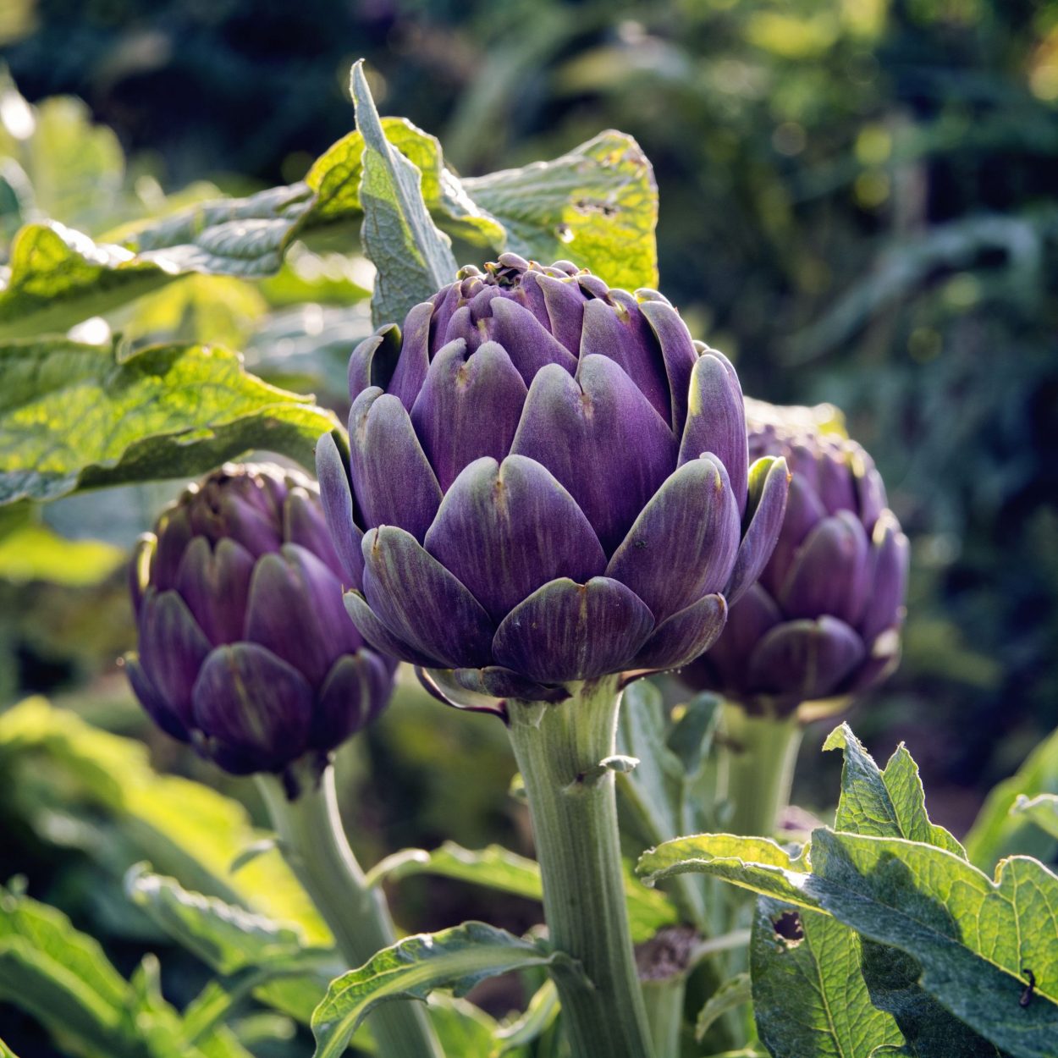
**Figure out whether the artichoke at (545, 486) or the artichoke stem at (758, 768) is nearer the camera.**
the artichoke

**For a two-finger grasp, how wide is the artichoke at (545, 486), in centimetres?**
9.6 cm

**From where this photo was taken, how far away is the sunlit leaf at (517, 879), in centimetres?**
52.9 cm

